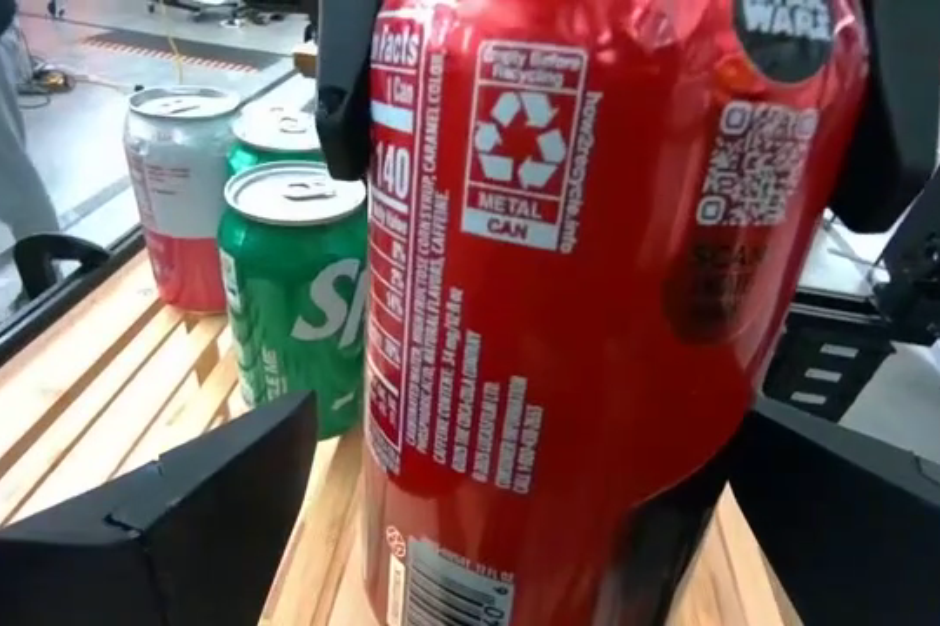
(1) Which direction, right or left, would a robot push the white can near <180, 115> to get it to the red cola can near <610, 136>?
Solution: Right
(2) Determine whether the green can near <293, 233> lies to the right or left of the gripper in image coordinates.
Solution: Left
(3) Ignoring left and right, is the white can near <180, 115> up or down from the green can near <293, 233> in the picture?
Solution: Up
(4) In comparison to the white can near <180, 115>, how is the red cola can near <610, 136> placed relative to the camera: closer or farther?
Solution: Closer
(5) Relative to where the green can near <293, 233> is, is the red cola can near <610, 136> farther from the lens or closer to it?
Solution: Closer
